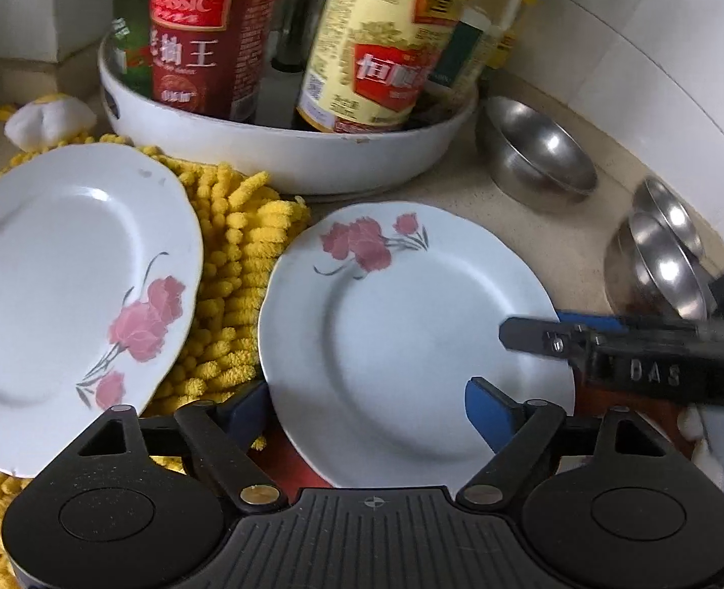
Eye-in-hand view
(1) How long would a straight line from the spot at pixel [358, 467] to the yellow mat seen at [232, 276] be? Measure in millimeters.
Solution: approx 99 mm
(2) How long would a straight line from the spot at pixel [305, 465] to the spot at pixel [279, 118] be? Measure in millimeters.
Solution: approx 211 mm
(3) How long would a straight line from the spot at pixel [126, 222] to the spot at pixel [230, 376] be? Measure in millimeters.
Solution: approx 94 mm
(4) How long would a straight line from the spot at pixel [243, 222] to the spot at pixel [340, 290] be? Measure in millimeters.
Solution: approx 58 mm
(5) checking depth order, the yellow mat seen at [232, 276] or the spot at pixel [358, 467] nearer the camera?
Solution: The closer one is the spot at pixel [358, 467].
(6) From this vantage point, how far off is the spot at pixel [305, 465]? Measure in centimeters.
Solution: 14.5 cm, roughly.
